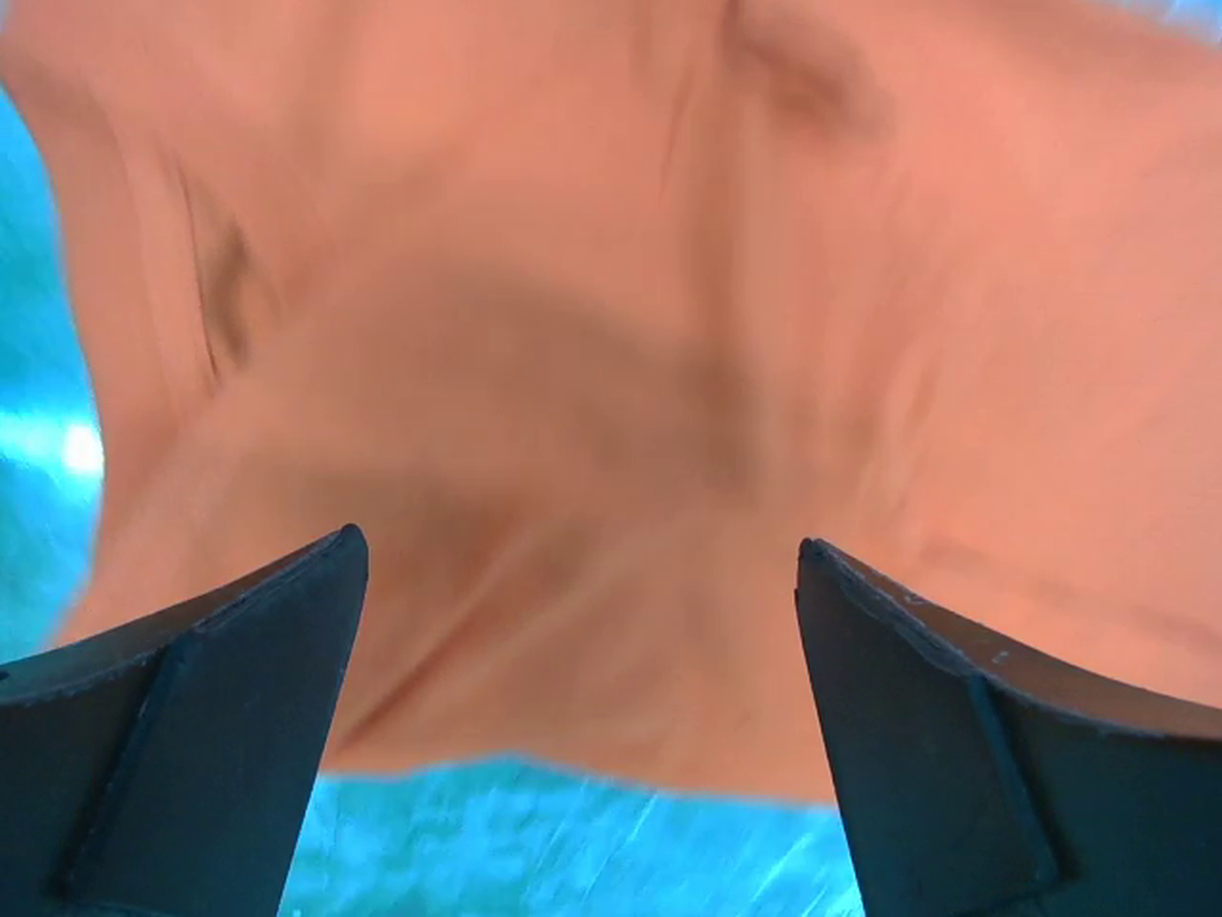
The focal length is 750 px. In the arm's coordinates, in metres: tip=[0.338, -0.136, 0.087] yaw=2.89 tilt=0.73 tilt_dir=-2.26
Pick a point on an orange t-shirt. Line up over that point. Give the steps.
Orange t-shirt: at (600, 300)
Going straight down, the gripper lands at: (499, 468)
Offset right in the image ≈ 0.029 m
Offset up in the image ≈ 0.047 m
Image right, in the arm's axes = (cos(yaw), sin(yaw)) = (cos(2.89), sin(2.89)) = (-0.969, 0.249)
Image up, in the arm's axes = (-sin(yaw), cos(yaw)) = (-0.249, -0.969)
Move = offset right · image right + offset up · image up = 0.029 · (-0.969, 0.249) + 0.047 · (-0.249, -0.969) = (-0.040, -0.038) m
Goal = tip + move = (0.338, -0.136) + (-0.040, -0.038) = (0.298, -0.174) m
Distance to move = √((-0.040)² + (-0.038)²) = 0.055 m
Lined up to begin with (within 0.02 m)? 0.055 ≥ 0.02, so no
